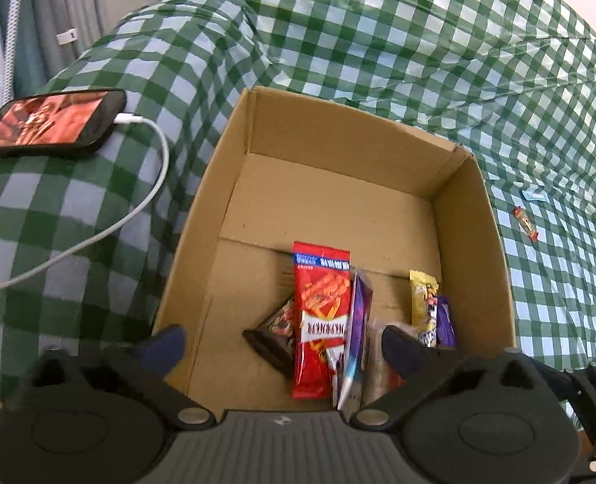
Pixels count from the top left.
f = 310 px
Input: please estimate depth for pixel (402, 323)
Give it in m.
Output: around 0.297 metres
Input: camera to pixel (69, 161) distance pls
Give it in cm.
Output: around 17.8 centimetres
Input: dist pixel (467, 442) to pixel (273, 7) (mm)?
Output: around 606 millimetres
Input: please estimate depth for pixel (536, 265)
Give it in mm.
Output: around 419 millimetres
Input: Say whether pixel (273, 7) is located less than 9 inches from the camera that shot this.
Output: no
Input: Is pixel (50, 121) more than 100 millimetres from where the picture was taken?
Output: yes
